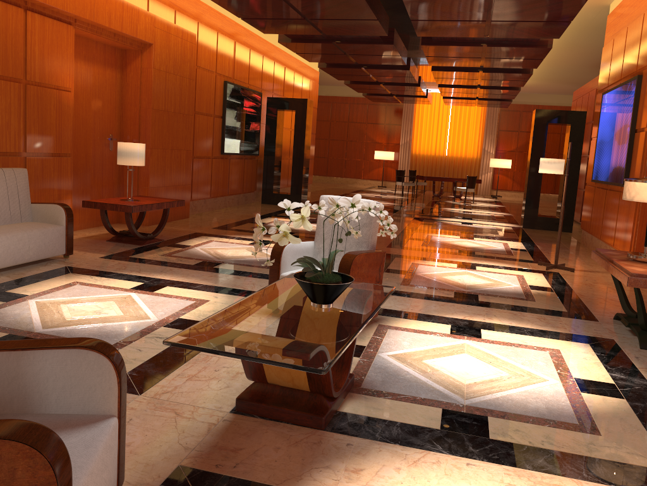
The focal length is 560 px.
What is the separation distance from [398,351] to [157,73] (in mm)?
6375

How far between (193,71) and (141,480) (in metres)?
8.31

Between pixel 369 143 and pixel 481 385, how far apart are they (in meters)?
21.3

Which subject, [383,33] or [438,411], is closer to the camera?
[438,411]

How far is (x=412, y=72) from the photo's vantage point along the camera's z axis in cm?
1336

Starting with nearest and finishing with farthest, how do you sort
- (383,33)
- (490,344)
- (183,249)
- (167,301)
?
1. (490,344)
2. (167,301)
3. (183,249)
4. (383,33)

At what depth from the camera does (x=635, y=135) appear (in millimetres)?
7277

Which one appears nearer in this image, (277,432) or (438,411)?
(277,432)

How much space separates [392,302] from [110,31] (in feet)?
17.6

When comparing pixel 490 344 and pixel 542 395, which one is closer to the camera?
pixel 542 395

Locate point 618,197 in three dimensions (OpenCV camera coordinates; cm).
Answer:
(411, -33, 780)

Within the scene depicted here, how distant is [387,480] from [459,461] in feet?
1.28

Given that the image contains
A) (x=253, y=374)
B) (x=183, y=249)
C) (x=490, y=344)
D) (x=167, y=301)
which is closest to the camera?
(x=253, y=374)

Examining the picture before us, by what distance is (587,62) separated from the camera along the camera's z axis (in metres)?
15.1

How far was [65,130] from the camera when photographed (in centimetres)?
689

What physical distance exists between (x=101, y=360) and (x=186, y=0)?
874 cm

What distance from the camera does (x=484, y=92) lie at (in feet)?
51.5

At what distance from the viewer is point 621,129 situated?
7.81m

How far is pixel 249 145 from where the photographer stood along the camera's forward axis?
12.6 m

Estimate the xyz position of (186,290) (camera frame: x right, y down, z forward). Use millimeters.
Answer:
(-1239, 629, 5071)

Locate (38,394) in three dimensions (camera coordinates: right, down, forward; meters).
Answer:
(-0.99, 0.60, 1.93)

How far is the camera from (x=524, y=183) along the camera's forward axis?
74.6ft

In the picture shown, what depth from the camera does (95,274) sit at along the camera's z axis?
540 centimetres
